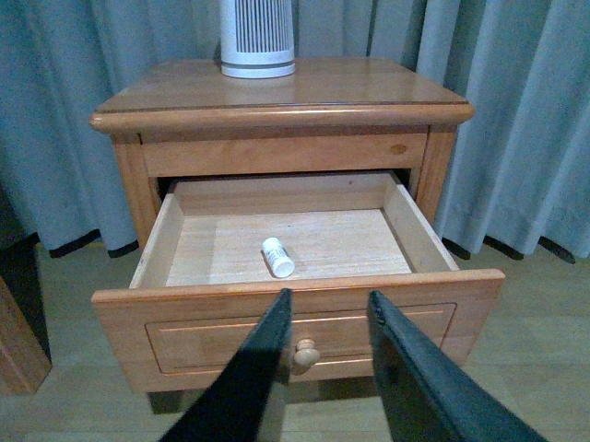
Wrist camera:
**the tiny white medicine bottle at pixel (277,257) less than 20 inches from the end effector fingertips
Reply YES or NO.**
YES.

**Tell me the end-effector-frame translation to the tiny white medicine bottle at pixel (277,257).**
1.2 inches to the left, then 7.8 inches down, then 12.1 inches forward.

